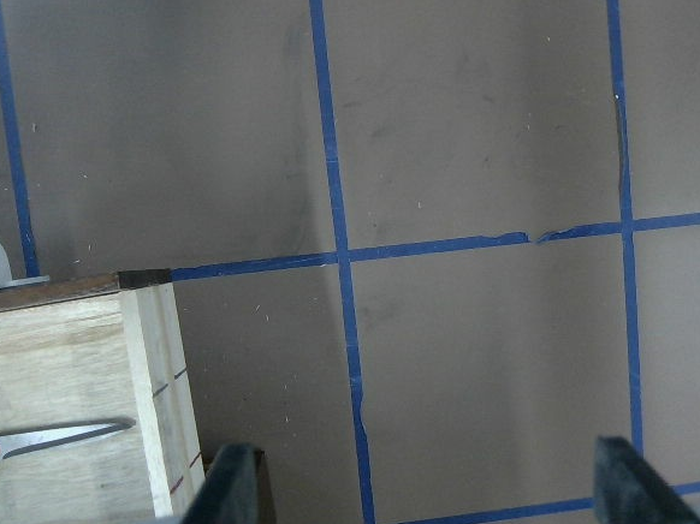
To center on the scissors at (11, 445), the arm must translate left.
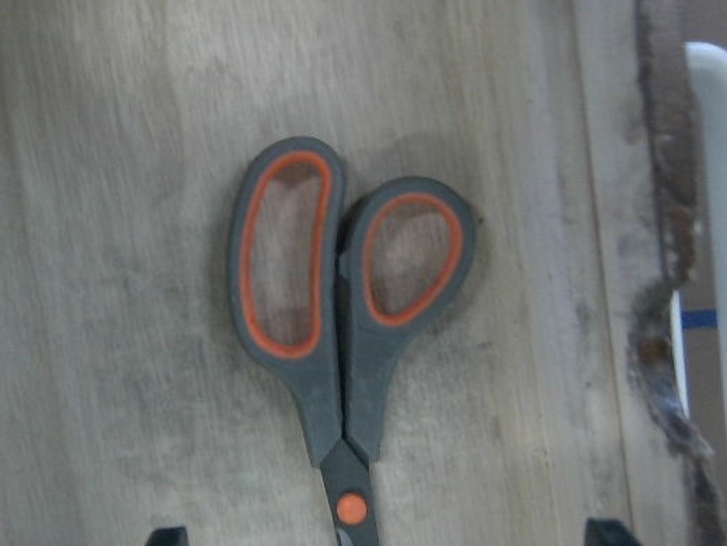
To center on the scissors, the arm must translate left.
